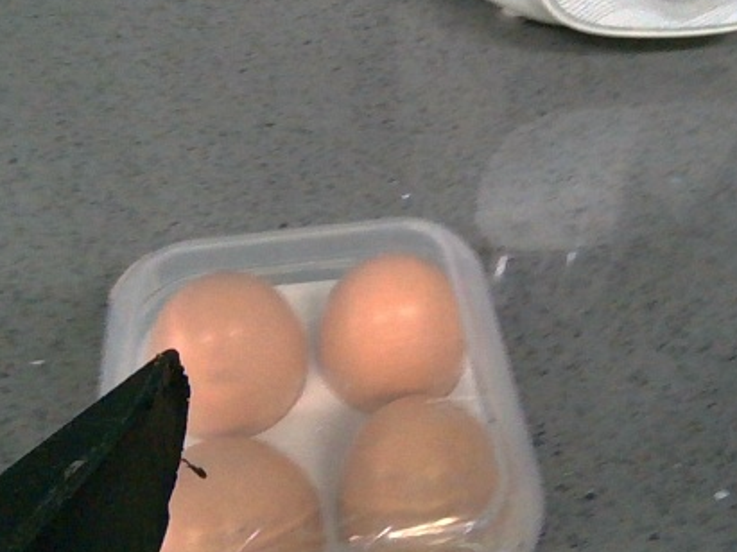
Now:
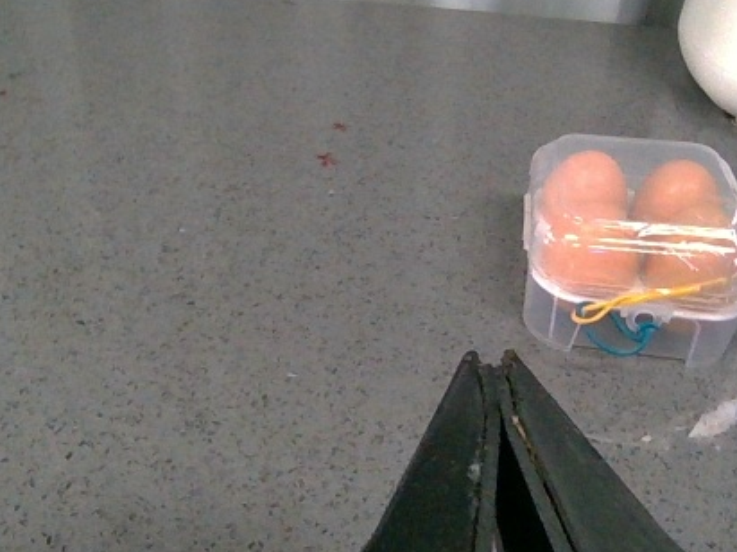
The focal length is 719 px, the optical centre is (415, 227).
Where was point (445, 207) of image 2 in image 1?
[22, 338]
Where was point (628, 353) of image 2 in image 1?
out of view
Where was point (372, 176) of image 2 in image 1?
out of view
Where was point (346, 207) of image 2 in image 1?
out of view
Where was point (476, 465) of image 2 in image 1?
on the gripper
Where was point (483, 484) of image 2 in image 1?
on the gripper
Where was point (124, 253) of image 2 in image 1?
out of view
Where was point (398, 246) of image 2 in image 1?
out of view
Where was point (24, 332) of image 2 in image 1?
out of view
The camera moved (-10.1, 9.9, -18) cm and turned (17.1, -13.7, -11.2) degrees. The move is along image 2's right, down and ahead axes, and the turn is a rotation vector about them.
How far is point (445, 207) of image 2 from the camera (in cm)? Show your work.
Match in image 1: (22, 338)
Lens distortion: small
With the camera's turn undone = (22, 338) rotated by (-17.1, 13.7, 11.2) degrees = (169, 487)
Parallax in y = 487 − 207 = 280 px
Pixels from centre = 487 − 227 = 260 px
Depth = (focal length × move down − pixels from centre × move ahead) ÷ parallax = (719 × 9.9 − 260 × (-18)) ÷ 280 = (7118.1 − (-4680)) ÷ 280 = 11798.1 ÷ 280 = 42.1 cm
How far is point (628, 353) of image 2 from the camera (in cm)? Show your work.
Match in image 1: out of view, so can't triangulate
Depth by eye ≈ 32.0 cm
